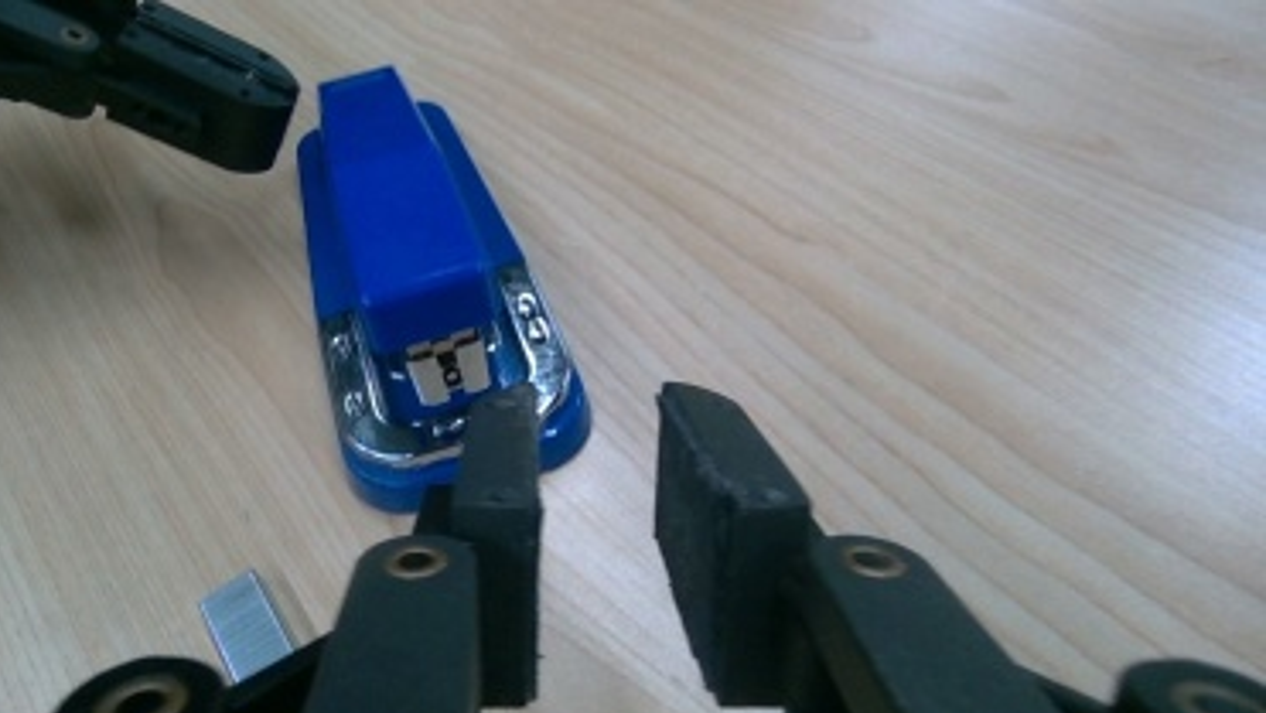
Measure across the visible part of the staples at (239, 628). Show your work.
Real size ≈ 1.5 cm
Edge pixels: (211, 643), (278, 609)
Apparent size = √((278 − 211)² + (643 − 609)²) = 75 px
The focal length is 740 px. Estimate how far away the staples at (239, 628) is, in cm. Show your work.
Depth = focal length × real size ÷ apparent size = 740 × 1.5 ÷ 75 = 14.8 cm
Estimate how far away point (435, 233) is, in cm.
13.5
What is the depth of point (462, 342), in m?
0.141
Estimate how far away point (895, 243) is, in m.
0.201
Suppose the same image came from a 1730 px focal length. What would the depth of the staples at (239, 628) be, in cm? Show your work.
Depth = focal length × real size ÷ apparent size = 1730 × 1.5 ÷ 75 = 34.6 cm
